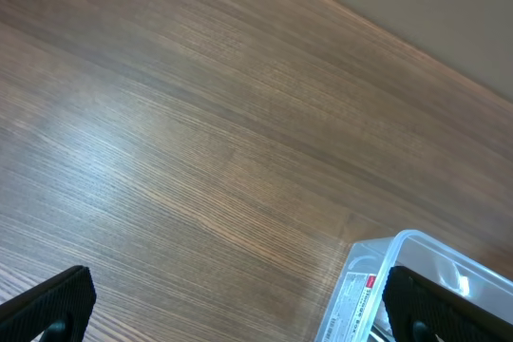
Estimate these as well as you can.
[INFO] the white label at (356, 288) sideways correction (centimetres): 11 to the right
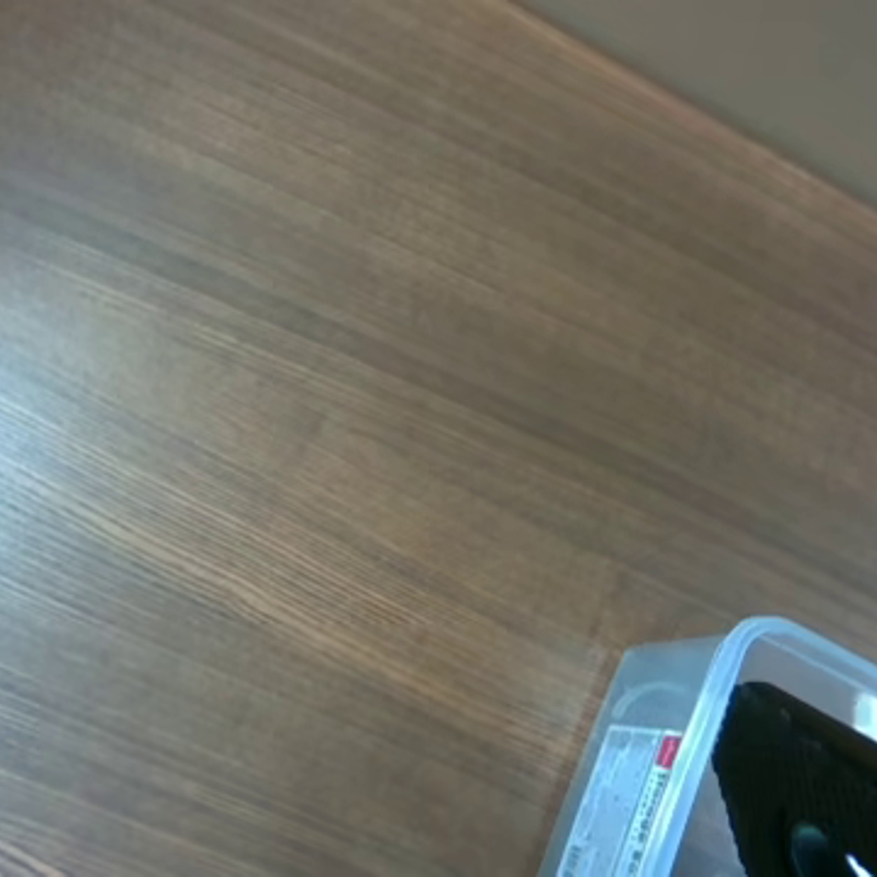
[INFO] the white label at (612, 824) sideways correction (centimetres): 10 to the right
